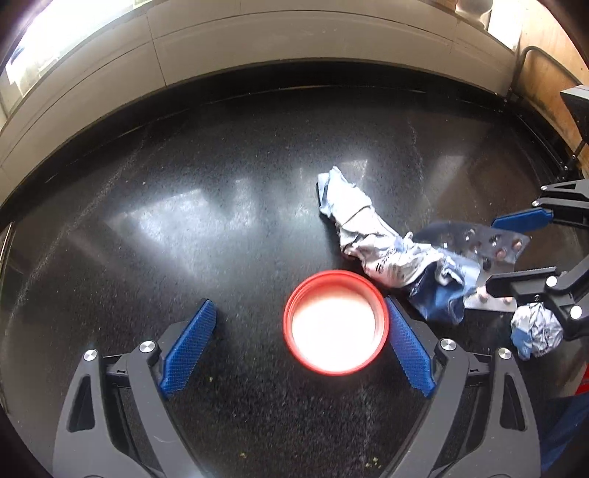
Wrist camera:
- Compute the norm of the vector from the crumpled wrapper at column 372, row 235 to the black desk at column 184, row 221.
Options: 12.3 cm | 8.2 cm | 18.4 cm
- 12.3 cm
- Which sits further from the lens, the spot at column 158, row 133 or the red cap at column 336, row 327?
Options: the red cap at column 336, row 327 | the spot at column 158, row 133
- the spot at column 158, row 133
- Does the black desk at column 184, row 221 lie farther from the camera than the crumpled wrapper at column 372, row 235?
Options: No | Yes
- Yes
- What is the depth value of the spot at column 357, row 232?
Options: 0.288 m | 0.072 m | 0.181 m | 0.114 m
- 0.114 m
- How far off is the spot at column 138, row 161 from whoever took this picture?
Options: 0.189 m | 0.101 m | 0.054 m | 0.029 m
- 0.189 m
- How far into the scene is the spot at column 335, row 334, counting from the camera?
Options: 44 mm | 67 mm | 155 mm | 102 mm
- 102 mm
